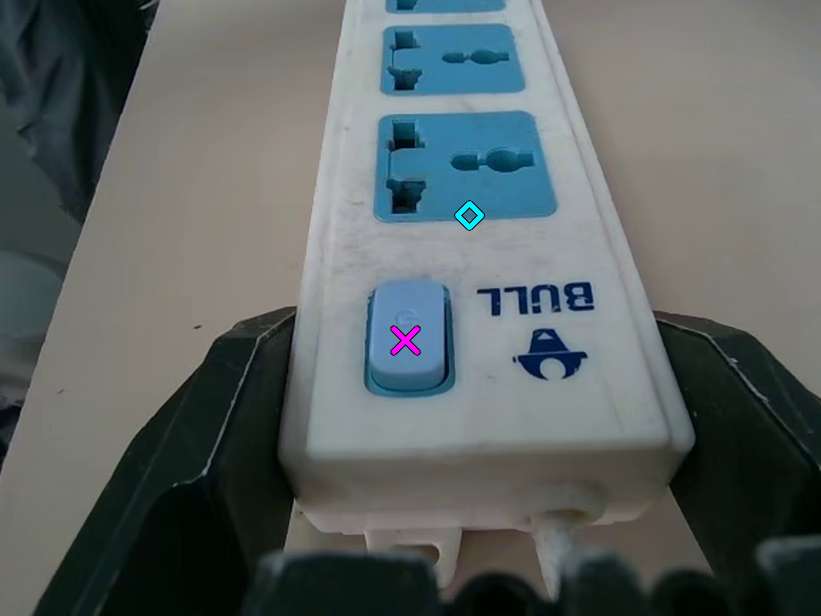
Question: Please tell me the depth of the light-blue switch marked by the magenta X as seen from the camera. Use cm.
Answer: 7.7cm.

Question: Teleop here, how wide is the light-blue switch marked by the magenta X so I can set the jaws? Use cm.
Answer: 1.2cm.

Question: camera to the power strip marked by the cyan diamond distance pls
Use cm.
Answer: 9.7cm.

